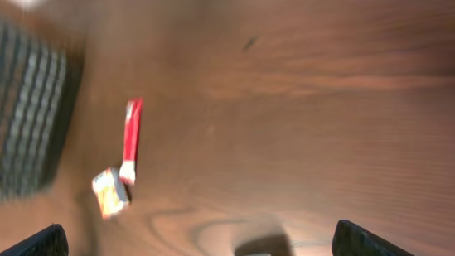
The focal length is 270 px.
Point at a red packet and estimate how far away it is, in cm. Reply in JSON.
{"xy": [128, 174], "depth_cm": 50.6}
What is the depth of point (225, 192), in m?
0.400
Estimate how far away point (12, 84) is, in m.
0.515
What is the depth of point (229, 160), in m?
0.404
